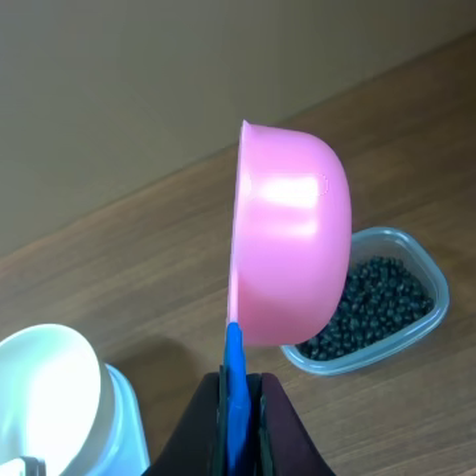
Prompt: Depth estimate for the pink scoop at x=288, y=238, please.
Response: About 0.107 m from the camera.

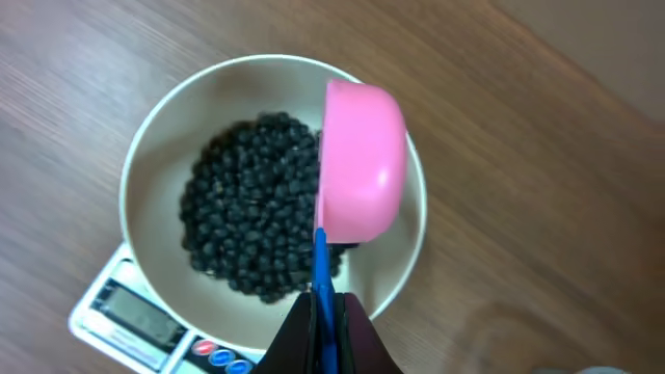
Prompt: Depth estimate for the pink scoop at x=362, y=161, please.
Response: About 0.126 m from the camera.

